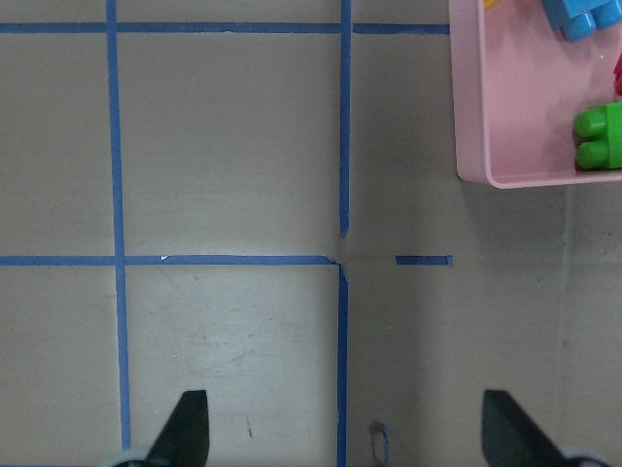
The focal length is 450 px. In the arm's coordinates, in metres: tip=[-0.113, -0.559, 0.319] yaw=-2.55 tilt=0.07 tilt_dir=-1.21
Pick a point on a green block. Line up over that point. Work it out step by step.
Green block: at (599, 124)
Spot straight below the gripper: (323, 274)
Error right in the picture: about 0.270 m
Error up in the picture: about 0.147 m
Picture right, in the arm's axes = (cos(yaw), sin(yaw)) = (cos(-2.55), sin(-2.55)) = (-0.830, -0.558)
Picture up, in the arm's axes = (-sin(yaw), cos(yaw)) = (0.558, -0.830)
Move = error right * picture right + error up * picture up = 0.270 * (-0.830, -0.558) + 0.147 * (0.558, -0.830) = (-0.142, -0.273) m
Target = tip + move = (-0.113, -0.559) + (-0.142, -0.273) = (-0.255, -0.832) m
Length of the move = sqrt((-0.142)^2 + (-0.273)^2) = 0.308 m
Lined up to begin with (within 0.02 m)? 0.308 >= 0.02, so no
